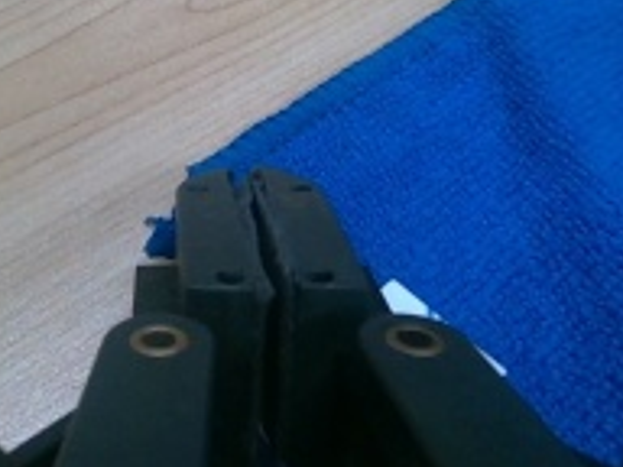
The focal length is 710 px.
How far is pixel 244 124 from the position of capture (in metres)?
0.126

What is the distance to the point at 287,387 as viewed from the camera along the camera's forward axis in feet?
0.265

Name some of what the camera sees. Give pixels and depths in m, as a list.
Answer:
- small white tag (410, 296): 0.097 m

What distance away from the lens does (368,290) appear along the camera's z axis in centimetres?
7.9

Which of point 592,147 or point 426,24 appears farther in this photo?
point 426,24

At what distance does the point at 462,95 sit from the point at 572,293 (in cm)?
4.8

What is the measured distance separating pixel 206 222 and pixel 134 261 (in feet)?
0.094

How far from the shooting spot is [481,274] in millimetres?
102

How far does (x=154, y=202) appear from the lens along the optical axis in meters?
0.116

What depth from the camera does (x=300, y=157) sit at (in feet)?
0.350

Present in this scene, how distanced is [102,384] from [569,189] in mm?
75

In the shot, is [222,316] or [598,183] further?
[598,183]

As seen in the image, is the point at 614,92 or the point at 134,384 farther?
the point at 614,92

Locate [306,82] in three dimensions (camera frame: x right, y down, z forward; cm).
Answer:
(-0.1, -2.8, 13.3)

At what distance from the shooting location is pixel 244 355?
0.260 ft

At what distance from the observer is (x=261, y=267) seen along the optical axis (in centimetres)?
8.1

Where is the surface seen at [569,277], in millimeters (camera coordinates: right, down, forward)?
(34, 6, 104)
